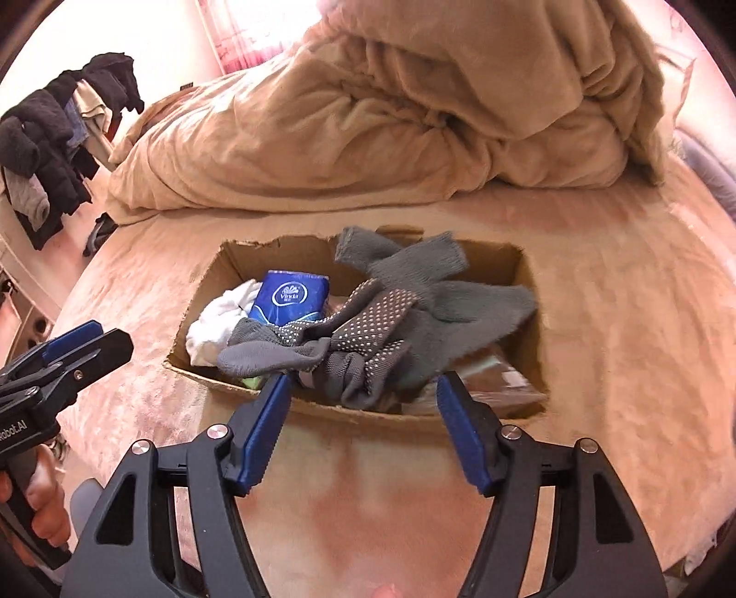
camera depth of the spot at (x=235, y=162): 0.33 meters.
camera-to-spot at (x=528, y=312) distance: 0.14 meters.
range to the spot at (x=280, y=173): 0.33 meters.
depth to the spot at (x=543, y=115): 0.20 meters.
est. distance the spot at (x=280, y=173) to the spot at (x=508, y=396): 0.35 meters.
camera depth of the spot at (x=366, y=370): 0.14 meters.
